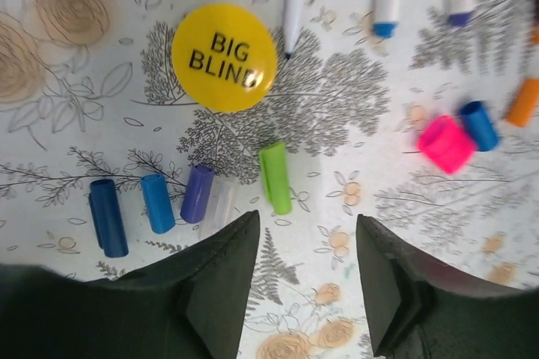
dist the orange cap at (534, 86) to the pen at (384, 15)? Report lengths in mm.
115 mm

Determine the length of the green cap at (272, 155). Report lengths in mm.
41 mm

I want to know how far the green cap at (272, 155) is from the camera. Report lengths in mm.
174 mm

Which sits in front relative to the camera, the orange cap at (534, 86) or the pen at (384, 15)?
the pen

